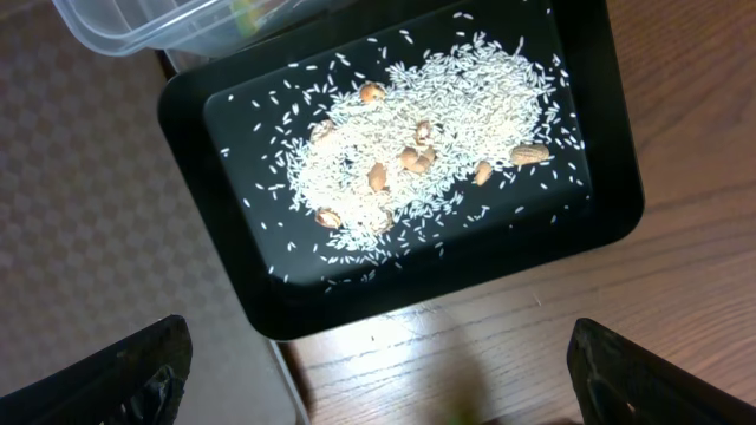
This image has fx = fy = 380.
Estimate the distance between the fingertips and the black tray near (508, 242). Answer: Around 216 mm to the black tray near (508, 242).
